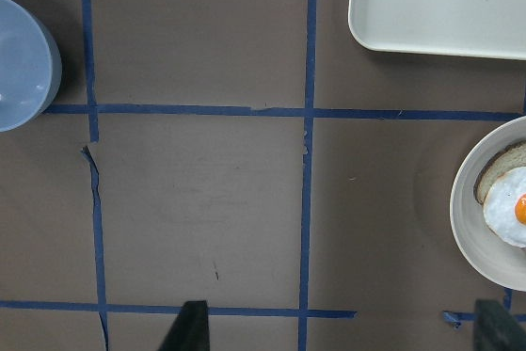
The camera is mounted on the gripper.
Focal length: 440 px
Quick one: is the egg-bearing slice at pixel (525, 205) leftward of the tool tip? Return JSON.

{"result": false}

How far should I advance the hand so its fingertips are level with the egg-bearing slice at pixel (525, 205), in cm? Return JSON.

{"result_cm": 30.3}

